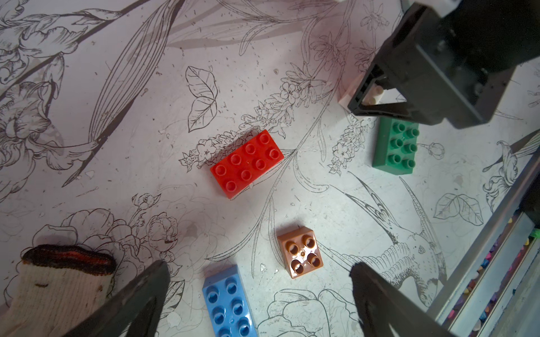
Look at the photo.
Input: To switch this shot from landscape to portrait, suppose you rotate it a quarter turn to the left, counterclockwise. Would the glove then sit above or below the blue brick at (228, 303)?
[A] above
[B] below
Output: [B] below
Input: To keep a napkin apart from the glove, which side of the photo, right or left, should it be placed on?
[A] left
[B] right
Output: [B] right
Input: Would the blue brick at (228, 303) have a bigger row number than the brown brick at (300, 251) in an image array where row 0 is the top?
[A] no
[B] yes
Output: [B] yes
Input: Would moving the gripper leftward in the image take it from the red brick at (247, 163) toward the green brick at (396, 147)?
[A] no
[B] yes
Output: [A] no
